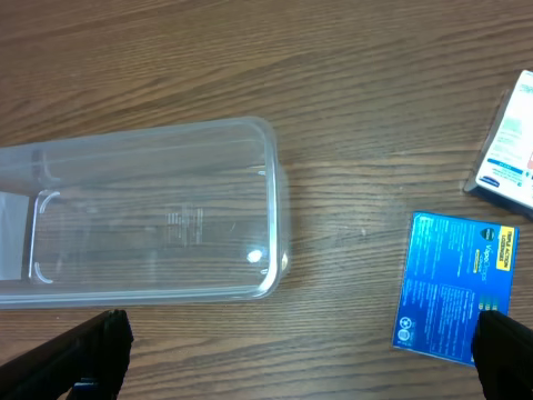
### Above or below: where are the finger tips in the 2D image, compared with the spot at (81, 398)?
above

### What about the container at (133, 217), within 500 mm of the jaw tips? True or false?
true

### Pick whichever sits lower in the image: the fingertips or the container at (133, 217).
the fingertips

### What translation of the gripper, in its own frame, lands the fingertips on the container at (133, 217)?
176 mm left, 106 mm down, 268 mm forward

